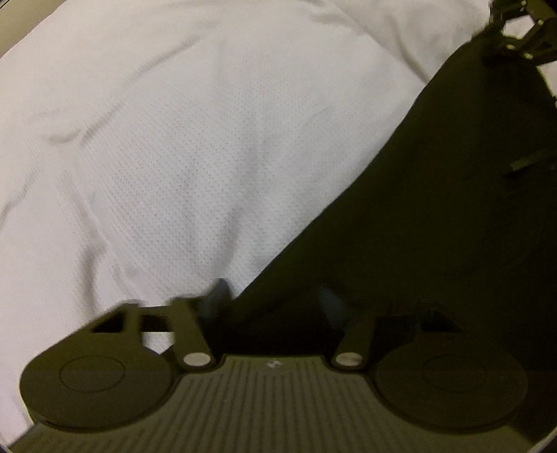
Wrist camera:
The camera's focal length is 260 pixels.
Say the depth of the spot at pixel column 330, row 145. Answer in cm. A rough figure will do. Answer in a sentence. The camera's distance to the spot at pixel column 330, row 145 comes out to 17 centimeters.
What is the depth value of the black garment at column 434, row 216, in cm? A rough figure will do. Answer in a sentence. In camera coordinates, the black garment at column 434, row 216 has a depth of 15 centimeters.
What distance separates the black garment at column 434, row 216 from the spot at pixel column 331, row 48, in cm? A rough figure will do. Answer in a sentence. The straight-line distance between the black garment at column 434, row 216 and the spot at pixel column 331, row 48 is 17 centimeters.
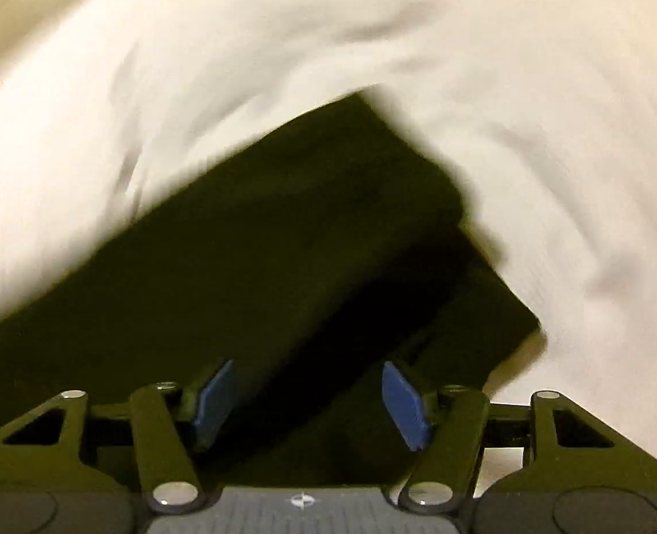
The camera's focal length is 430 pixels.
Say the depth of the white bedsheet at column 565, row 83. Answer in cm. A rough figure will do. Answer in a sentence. The camera's distance to the white bedsheet at column 565, row 83 comes out to 22 centimeters.
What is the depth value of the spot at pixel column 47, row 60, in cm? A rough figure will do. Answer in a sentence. In camera coordinates, the spot at pixel column 47, row 60 has a depth of 75 centimeters.
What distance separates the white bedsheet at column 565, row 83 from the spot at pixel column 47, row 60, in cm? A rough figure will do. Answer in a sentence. The straight-line distance between the white bedsheet at column 565, row 83 and the spot at pixel column 47, row 60 is 102 centimeters.
